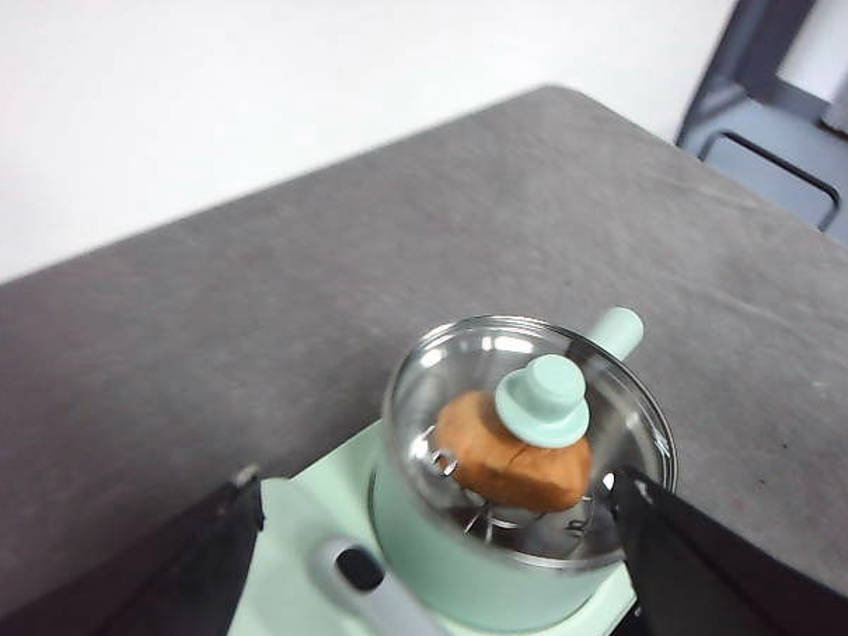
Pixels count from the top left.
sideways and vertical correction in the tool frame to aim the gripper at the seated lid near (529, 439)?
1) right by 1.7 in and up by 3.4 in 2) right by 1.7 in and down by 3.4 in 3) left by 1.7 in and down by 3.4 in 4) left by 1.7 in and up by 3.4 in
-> 2)
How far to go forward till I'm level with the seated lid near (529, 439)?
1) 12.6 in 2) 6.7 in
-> 2)
